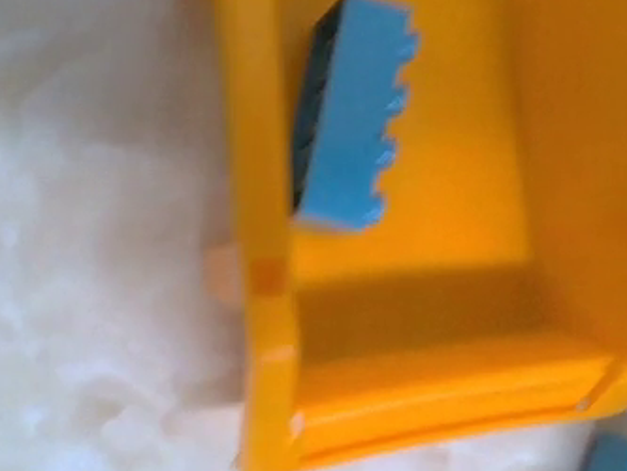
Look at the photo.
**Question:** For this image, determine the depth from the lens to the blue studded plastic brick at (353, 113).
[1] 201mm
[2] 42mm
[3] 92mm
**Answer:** [1]

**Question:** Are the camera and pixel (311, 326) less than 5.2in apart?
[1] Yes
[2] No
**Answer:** [2]

